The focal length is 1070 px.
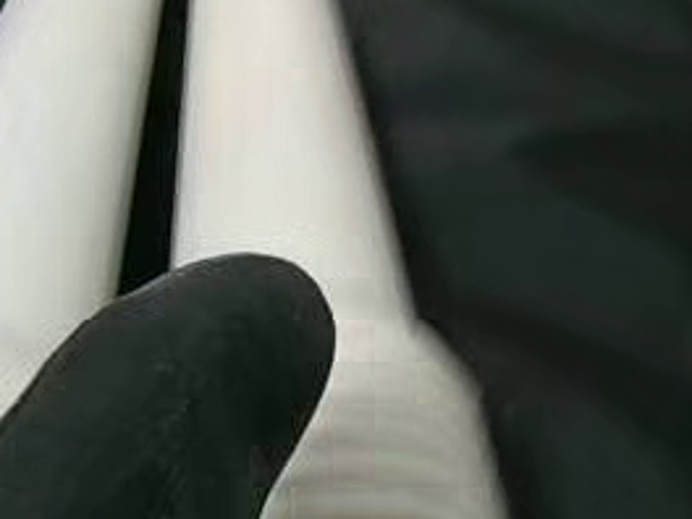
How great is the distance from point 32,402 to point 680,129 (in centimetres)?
18.5

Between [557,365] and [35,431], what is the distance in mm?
114

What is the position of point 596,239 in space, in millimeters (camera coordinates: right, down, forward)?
(48, -4, 198)

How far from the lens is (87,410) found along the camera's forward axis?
0.237 ft

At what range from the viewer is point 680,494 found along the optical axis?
0.151 metres

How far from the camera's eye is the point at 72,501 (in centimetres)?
6.6

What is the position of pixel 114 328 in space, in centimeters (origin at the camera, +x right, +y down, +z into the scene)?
(-1.6, 0.5, 8.2)

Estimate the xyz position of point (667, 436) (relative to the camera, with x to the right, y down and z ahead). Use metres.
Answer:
(0.049, 0.027, 0.159)

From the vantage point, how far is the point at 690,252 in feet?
0.636

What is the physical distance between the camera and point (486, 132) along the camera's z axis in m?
0.231

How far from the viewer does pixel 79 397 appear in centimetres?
7.4

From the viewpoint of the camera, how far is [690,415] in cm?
16.1

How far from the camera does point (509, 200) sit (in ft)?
0.686

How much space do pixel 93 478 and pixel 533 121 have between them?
180mm

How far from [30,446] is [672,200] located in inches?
6.43

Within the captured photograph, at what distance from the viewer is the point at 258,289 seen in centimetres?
9.3
